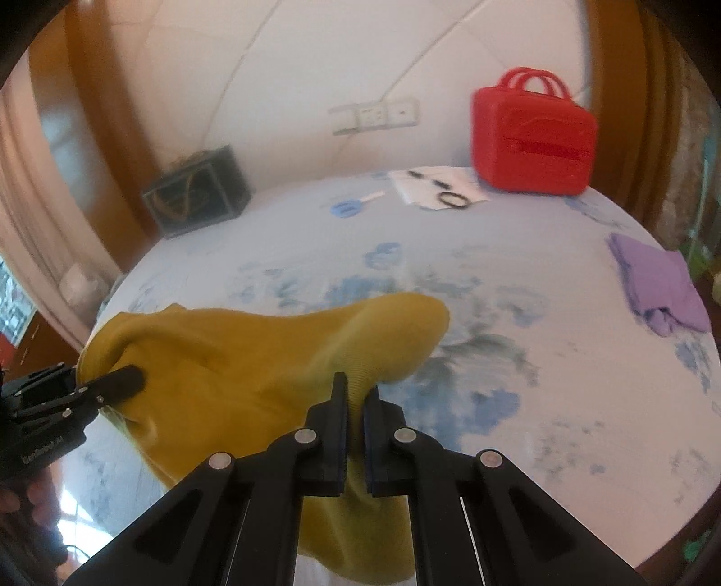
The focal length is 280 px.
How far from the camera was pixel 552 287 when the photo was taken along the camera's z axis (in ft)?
1.136

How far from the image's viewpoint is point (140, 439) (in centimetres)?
12.5

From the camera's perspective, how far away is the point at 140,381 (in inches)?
5.55

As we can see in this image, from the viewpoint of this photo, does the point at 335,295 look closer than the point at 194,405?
No

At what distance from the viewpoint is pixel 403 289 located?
394mm

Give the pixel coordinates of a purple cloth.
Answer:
(659, 284)

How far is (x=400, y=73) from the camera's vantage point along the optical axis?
56.4cm

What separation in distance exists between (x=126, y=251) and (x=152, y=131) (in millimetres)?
488

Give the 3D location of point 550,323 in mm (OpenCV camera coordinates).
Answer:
(264, 21, 310)

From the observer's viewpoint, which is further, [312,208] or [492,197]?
[312,208]

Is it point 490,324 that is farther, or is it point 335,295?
point 335,295

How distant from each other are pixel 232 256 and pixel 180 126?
611mm

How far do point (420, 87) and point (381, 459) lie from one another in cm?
86.5

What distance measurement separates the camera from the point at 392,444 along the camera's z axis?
0.076 metres

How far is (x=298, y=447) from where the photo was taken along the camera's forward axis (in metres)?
0.072

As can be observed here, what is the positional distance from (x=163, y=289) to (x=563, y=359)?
0.757 meters

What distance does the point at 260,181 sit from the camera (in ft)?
2.732

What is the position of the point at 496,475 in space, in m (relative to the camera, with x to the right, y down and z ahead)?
(0.037, 0.045, 0.057)
